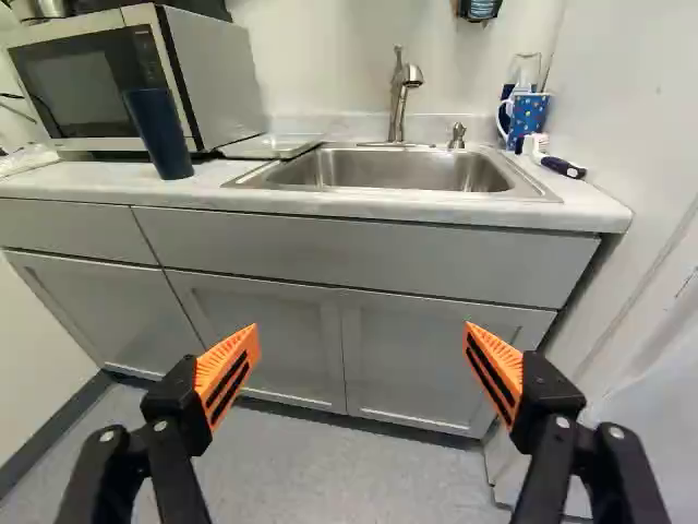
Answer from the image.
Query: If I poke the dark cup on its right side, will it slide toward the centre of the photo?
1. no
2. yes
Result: 1
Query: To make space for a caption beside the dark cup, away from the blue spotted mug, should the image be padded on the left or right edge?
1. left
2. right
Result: 1
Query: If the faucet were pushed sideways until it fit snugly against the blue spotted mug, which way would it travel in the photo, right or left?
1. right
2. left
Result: 1
